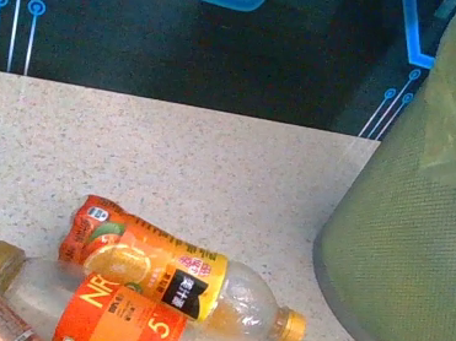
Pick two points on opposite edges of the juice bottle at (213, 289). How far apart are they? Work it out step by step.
True span ≈ 20.1 cm
Endpoints: (73, 224), (304, 331)
Apparent span = √((304 - 73)² + (331 - 224)²) = 255 px
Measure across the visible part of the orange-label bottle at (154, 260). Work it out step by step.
True span ≈ 12.1 cm
Endpoints: (73, 224), (221, 290)
Apparent span = √((221 - 73)² + (290 - 224)²) = 162 px
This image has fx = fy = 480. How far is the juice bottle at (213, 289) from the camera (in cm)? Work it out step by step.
Depth = focal length × true span / apparent span = 480 × 20.1 / 255 = 37.8 cm
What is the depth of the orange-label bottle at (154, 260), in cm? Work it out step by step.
Depth = focal length × true span / apparent span = 480 × 12.1 / 162 = 35.9 cm
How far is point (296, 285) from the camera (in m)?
0.479
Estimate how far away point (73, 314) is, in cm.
30.9
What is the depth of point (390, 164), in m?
0.413
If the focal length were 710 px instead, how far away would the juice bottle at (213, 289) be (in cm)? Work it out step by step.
Depth = focal length × true span / apparent span = 710 × 20.1 / 255 = 56.0 cm
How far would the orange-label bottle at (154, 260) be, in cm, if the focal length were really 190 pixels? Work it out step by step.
Depth = focal length × true span / apparent span = 190 × 12.1 / 162 = 14.2 cm
